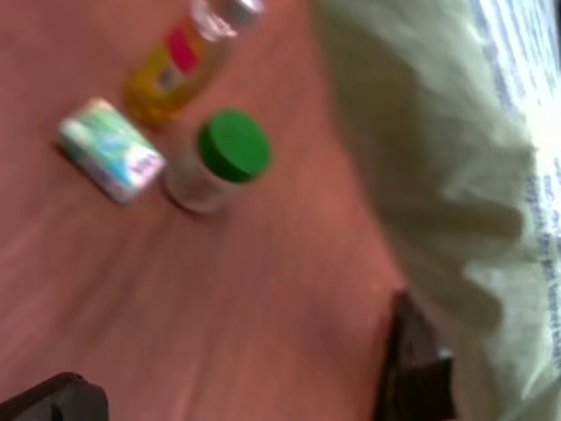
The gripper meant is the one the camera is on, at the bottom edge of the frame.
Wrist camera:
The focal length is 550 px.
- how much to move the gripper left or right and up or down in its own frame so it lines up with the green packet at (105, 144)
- 204 mm left and 73 mm down
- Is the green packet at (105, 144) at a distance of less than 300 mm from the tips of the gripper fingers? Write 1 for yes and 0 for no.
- 0
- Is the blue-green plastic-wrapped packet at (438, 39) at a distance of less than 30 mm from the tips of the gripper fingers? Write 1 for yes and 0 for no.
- 0
